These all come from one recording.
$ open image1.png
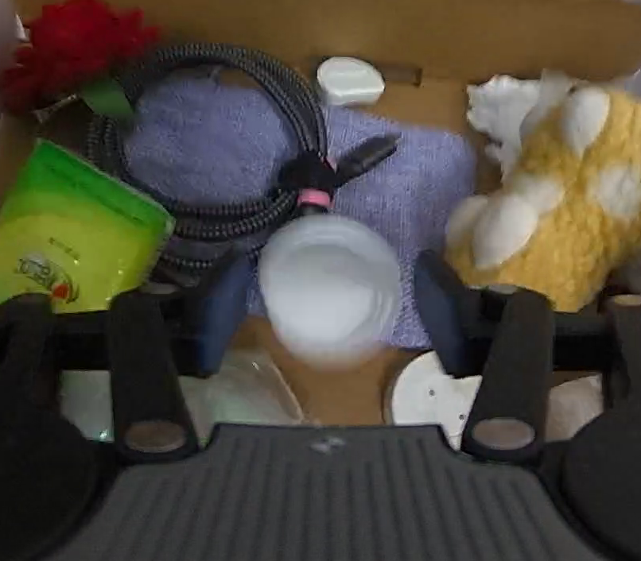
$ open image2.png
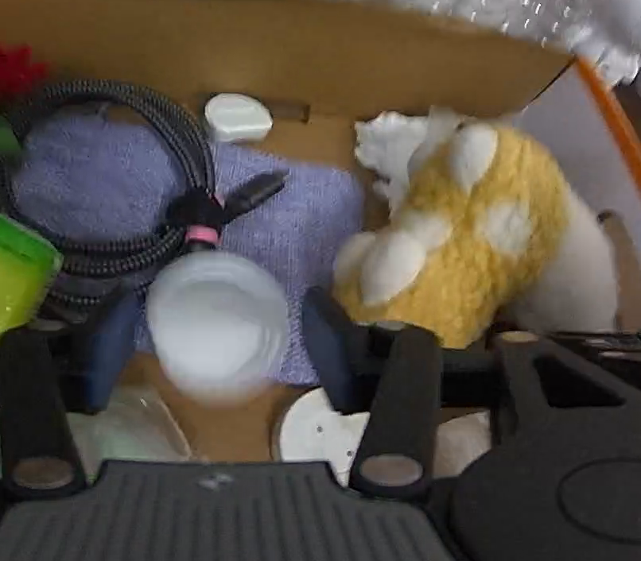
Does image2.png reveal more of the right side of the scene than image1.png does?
yes
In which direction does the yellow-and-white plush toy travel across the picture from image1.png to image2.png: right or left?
left
